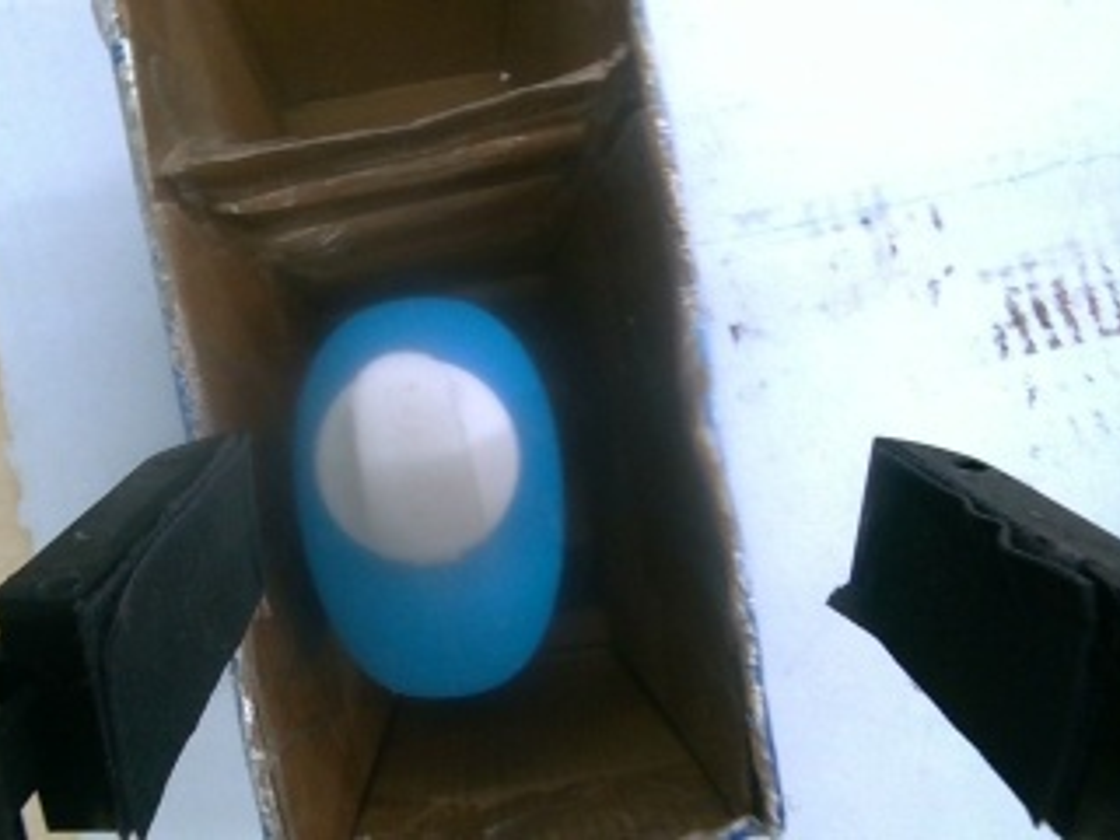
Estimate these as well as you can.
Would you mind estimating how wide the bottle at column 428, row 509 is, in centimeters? 5.1 centimeters
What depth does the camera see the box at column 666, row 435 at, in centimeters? 17.1 centimeters
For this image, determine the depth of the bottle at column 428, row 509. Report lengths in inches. 5.4 inches
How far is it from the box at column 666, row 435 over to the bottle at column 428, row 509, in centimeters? 6.3 centimeters
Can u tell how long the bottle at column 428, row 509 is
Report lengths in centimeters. 8.1 centimeters
